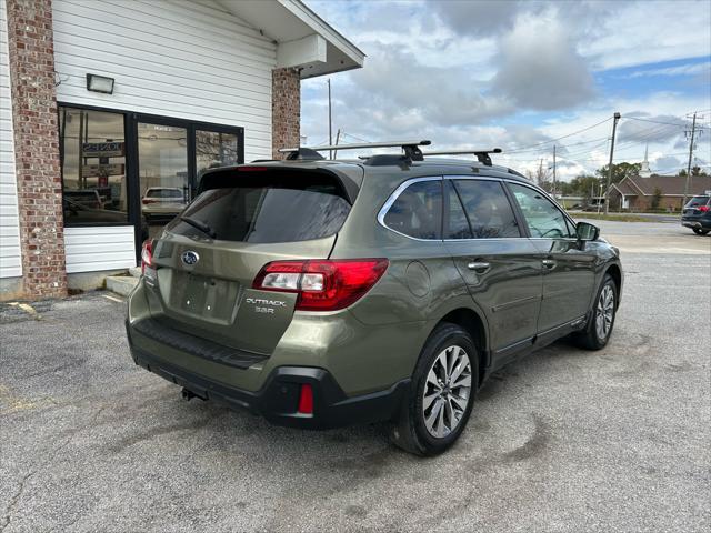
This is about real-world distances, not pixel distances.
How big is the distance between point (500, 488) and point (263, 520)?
1233mm

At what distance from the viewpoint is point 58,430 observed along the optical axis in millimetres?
3410

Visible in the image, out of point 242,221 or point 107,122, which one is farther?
point 107,122

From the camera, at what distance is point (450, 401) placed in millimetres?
3199

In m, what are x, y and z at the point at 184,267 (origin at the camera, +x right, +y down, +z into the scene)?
(-0.95, 0.00, 3.00)

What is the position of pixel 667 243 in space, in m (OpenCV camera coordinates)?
(10.90, -0.80, 18.78)

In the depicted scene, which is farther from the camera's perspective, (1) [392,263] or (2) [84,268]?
(2) [84,268]

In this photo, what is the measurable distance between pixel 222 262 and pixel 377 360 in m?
0.94

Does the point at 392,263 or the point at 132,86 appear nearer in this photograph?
the point at 392,263

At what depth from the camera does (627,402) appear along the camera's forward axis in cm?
401

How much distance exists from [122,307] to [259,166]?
4.64 meters

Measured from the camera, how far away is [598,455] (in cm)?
319

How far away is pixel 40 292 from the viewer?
281 inches

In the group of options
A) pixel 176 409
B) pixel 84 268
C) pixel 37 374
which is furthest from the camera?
pixel 84 268

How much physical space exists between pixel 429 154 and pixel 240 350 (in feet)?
6.73

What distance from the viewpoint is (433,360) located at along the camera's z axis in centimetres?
298

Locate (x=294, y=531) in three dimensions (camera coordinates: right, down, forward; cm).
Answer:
(-28, 121, 245)

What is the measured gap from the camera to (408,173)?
123 inches

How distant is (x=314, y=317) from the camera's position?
98.9 inches

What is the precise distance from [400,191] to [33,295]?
242 inches

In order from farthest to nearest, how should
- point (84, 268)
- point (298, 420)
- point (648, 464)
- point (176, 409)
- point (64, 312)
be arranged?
point (84, 268) → point (64, 312) → point (176, 409) → point (648, 464) → point (298, 420)

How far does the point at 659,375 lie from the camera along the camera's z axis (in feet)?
15.2

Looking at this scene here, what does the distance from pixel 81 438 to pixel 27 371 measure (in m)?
1.59
